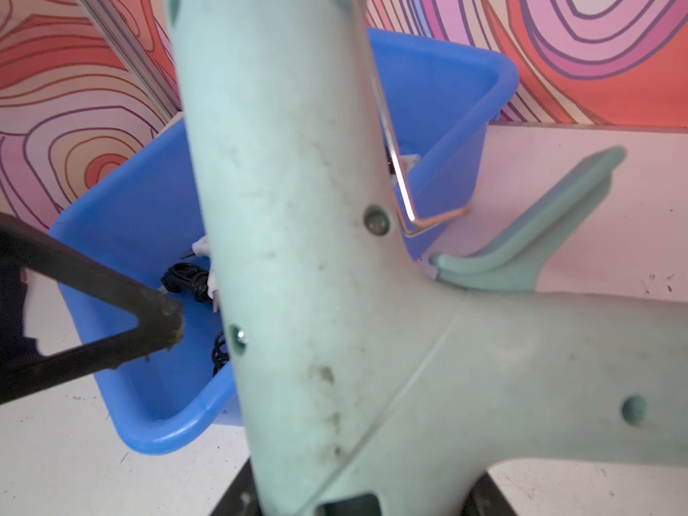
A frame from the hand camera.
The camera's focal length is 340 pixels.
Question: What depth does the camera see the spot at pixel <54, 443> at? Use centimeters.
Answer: around 39.3 centimeters

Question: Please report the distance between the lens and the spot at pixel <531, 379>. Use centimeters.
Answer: around 7.0 centimeters

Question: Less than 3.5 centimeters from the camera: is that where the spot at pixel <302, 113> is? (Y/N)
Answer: N

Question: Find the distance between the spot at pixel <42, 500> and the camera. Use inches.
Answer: around 14.1 inches

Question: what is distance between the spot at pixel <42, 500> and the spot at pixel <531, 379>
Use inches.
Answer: around 19.4 inches

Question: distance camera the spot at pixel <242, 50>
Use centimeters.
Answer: around 6.5 centimeters

